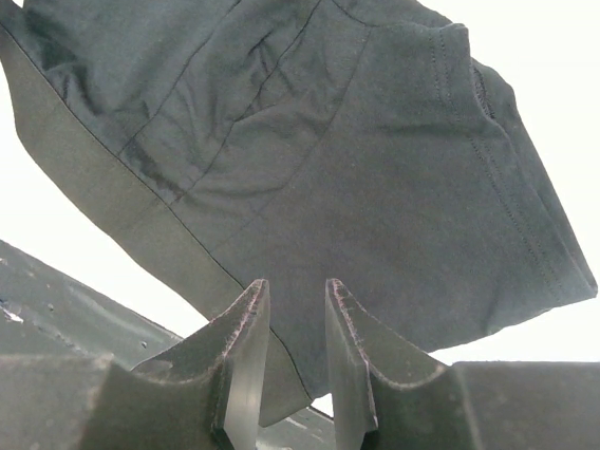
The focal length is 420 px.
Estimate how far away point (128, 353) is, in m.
0.319
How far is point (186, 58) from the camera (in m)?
0.239
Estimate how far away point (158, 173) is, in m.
0.266
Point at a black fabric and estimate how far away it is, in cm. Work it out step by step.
Position in the image: (317, 125)
Endpoints: (189, 234), (445, 18)
Size in pixels = sqrt((445 - 189)^2 + (234 - 18)^2) = 335 px
Real size ≈ 18.9 cm
Depth = focal length * real size / size in pixels = 420 * 18.9 / 335 = 23.7 cm
